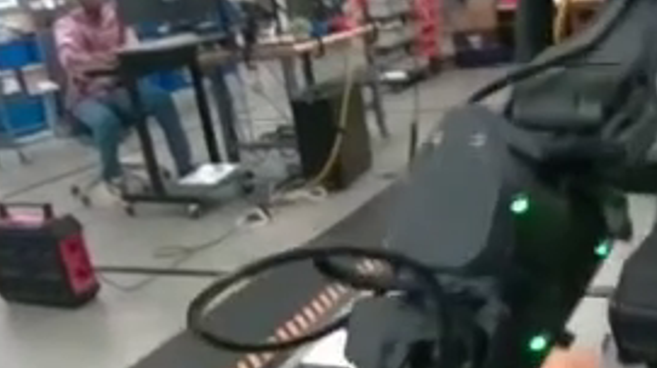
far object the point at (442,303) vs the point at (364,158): the point at (364,158)
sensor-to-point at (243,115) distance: 4.96 meters
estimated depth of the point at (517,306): 0.37 meters
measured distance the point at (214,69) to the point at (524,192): 4.16 meters
